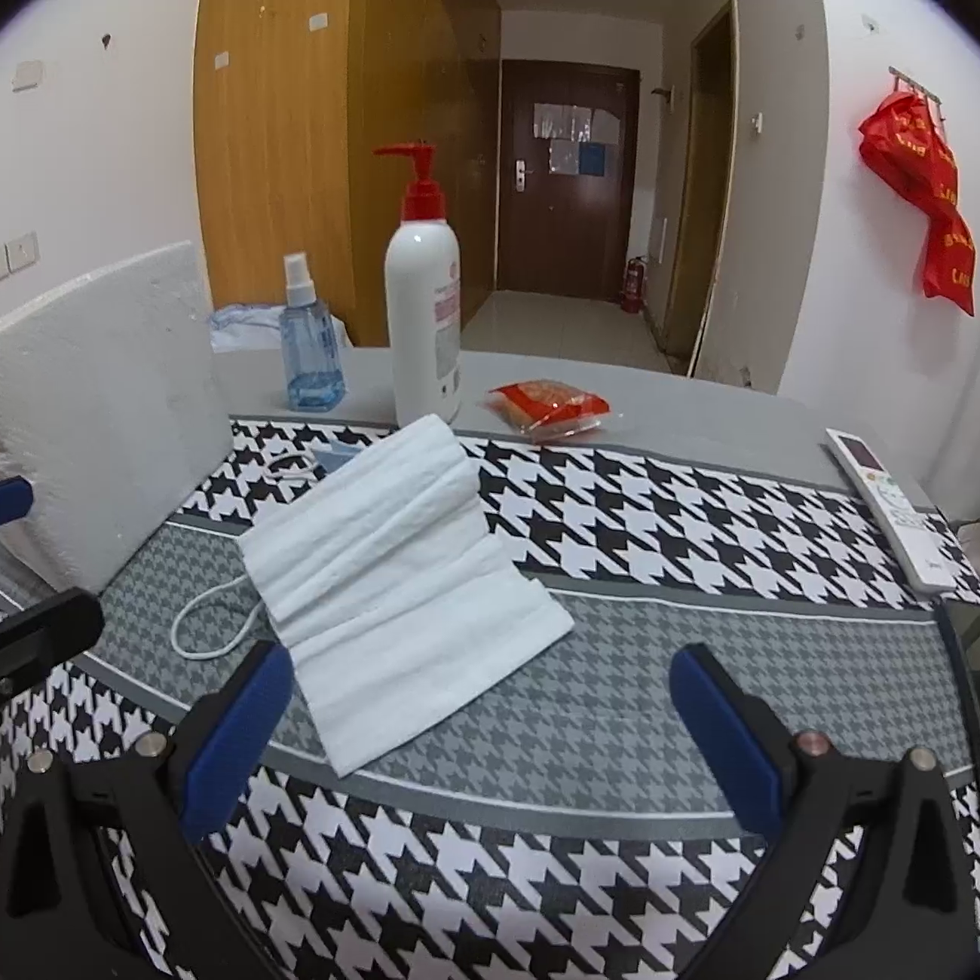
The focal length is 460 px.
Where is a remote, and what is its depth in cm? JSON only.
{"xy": [875, 488], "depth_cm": 25.8}
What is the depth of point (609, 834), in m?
0.129
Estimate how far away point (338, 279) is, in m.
1.234
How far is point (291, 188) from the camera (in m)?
1.044
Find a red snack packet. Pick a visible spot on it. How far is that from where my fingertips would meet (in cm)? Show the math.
Where the fingertips would meet: pixel (483, 640), depth ≈ 12.9 cm
Red snack packet: pixel (544, 409), depth ≈ 30.8 cm
Forward = object depth - fingertip depth = 30.8 - 12.9 = 17.9 cm
Right of the fingertips ≈ 4.3 cm
Down from the fingertips ≈ -10.7 cm
Total distance = √(forward² + right² + down²) = √(17.9² + 4.3² + (-10.7)²) = 21.3 cm
